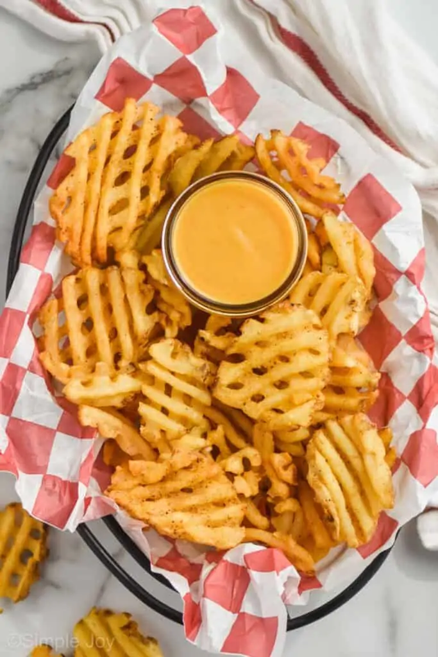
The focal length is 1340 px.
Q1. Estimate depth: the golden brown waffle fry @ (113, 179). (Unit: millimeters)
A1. About 601 millimeters.

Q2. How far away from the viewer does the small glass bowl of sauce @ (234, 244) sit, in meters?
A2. 0.604 meters or so.

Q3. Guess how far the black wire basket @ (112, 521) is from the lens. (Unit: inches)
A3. The black wire basket @ (112, 521) sits about 24.4 inches away.

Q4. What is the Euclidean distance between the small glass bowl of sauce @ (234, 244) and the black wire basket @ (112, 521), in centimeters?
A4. Close to 14.0 centimeters.

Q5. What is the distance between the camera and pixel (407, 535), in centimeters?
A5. I'd say 65.7 centimeters.

